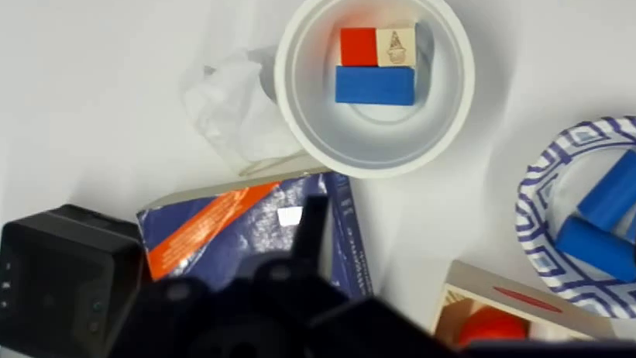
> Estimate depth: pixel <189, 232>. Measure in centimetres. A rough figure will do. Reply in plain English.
The distance from the camera to pixel <189, 232> is 51 cm.
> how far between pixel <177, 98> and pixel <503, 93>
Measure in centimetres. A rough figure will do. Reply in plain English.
The segment joining pixel <177, 98> and pixel <503, 93> has a length of 30 cm.
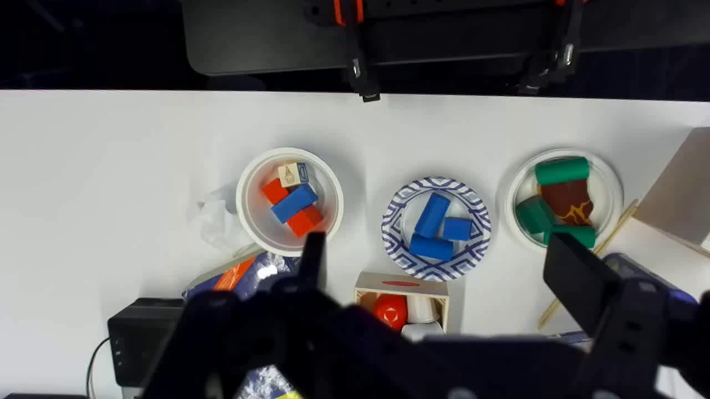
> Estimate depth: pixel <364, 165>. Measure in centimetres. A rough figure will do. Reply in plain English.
The distance from the camera to pixel <364, 165> is 61 cm.
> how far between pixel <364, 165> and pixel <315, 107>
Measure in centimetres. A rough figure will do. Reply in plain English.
The segment joining pixel <364, 165> and pixel <315, 107> has a length of 11 cm.
